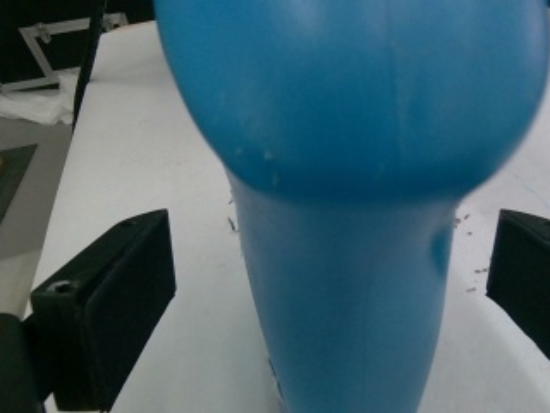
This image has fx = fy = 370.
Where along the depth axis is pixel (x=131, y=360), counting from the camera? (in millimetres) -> The camera is 77 mm from pixel (x=131, y=360).
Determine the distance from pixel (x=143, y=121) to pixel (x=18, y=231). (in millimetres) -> Somewhere around 1164 mm.
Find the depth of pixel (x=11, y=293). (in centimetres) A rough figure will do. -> I'd estimate 37 cm.
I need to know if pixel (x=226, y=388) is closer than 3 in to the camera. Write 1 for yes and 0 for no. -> 0
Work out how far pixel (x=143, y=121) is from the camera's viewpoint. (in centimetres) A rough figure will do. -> About 34 cm.
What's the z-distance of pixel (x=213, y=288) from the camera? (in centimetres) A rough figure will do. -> Pixel (x=213, y=288) sits about 20 cm away.
